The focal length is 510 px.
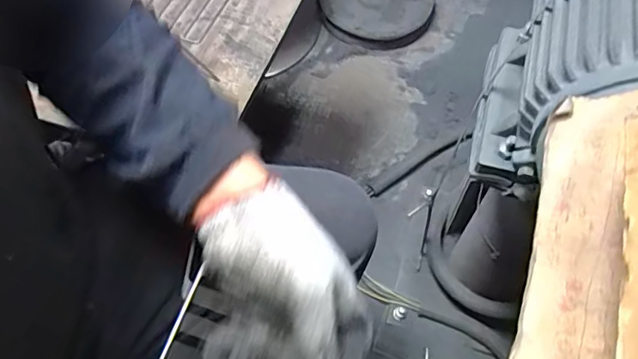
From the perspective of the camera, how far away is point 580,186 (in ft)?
0.79

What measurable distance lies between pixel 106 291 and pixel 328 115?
2.547ft

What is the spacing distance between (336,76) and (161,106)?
0.89 meters

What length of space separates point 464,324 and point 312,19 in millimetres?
799

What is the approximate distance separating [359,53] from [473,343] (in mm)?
714

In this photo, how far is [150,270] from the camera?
1.590ft

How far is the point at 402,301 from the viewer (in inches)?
36.15

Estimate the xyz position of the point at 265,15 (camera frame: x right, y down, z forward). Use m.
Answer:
(-0.063, -0.196, 0.611)

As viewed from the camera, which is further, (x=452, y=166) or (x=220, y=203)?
(x=452, y=166)

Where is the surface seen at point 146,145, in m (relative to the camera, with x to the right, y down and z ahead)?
(-0.122, -0.024, 0.365)

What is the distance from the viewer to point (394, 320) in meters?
0.91

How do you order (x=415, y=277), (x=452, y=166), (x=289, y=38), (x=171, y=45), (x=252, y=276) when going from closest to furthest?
(x=252, y=276), (x=171, y=45), (x=415, y=277), (x=452, y=166), (x=289, y=38)

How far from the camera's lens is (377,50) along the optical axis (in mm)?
1225

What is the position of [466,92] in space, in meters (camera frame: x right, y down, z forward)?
(0.343, -0.202, 1.162)

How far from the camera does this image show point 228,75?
1.869ft

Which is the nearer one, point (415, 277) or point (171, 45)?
point (171, 45)

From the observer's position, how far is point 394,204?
3.380ft

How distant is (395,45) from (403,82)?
4.04 inches

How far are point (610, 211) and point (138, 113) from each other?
0.30 meters

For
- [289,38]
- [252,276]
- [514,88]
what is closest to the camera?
[252,276]

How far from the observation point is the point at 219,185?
0.36 metres

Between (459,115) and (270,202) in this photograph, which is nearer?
(270,202)

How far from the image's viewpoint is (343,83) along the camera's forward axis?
1204 mm
